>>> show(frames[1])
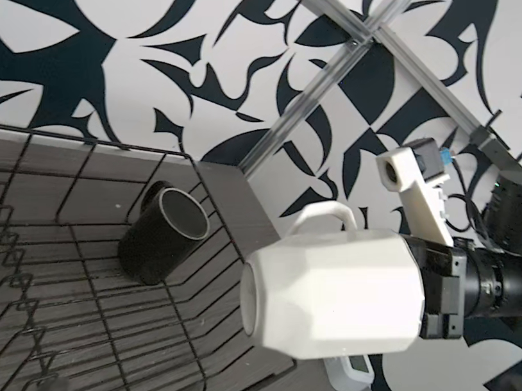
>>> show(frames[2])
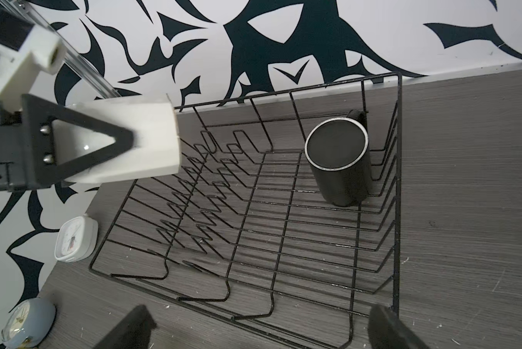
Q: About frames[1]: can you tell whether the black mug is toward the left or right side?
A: left
